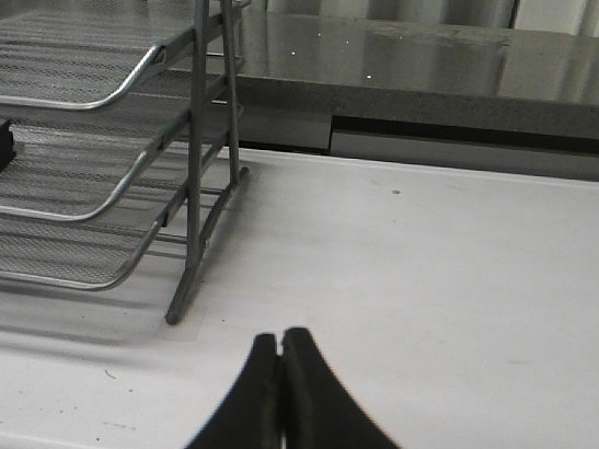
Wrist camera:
- ok so pixel [263, 203] and pixel [496, 383], which one is further away from the camera in this shot
= pixel [263, 203]
- How far is pixel [188, 340] from me, looking through this camera? Answer in millimeters. A rough figure will do. Leave out the unit.
= 375
- What's the depth to pixel [428, 355]? Answer in millimeters. A rough figure will do. Leave out the unit.
= 381
- Depth-wise, which is further back, pixel [248, 159] or pixel [289, 439]?
= pixel [248, 159]
- How far does the camera sit from pixel [7, 347]? Answer in millimeters. A rough figure will do. Leave out the unit.
= 355
- Between pixel [289, 439] and pixel [428, 355], what's the distance? Answer in millimeters. A rough figure will do. Leave out the unit.
= 310
